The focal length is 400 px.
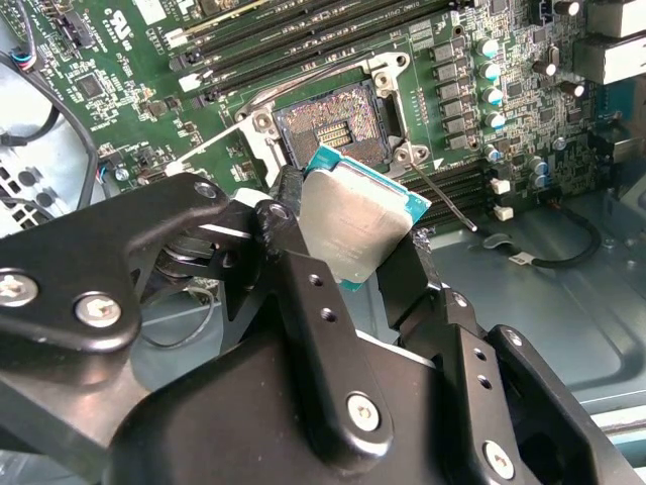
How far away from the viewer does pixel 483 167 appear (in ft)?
0.82

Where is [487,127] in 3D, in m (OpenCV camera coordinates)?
(0.099, -0.067, 0.237)

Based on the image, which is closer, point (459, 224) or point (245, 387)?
point (245, 387)

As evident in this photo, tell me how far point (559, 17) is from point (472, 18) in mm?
45

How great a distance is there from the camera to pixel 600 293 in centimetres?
20.1

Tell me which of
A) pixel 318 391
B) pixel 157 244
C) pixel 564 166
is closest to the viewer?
pixel 318 391

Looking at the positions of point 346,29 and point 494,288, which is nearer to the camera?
point 346,29

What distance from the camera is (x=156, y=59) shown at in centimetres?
21.5

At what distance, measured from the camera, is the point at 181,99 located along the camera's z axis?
22.7cm

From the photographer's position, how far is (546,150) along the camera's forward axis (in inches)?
9.64

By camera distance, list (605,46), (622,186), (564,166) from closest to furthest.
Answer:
(605,46) < (622,186) < (564,166)

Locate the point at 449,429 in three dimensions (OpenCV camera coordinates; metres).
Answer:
(0.024, 0.036, 0.075)

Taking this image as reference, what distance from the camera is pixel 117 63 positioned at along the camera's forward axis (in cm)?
21.6

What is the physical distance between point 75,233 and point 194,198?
0.102ft

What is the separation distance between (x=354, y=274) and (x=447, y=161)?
128 mm

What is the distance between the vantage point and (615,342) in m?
0.18

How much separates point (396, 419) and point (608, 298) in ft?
0.59

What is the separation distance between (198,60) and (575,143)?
226 millimetres

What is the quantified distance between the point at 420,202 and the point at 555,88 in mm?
148

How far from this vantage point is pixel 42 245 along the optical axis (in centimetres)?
6.7

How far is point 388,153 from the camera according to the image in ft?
0.79

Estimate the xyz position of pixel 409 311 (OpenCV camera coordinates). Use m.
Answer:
(0.029, 0.023, 0.130)
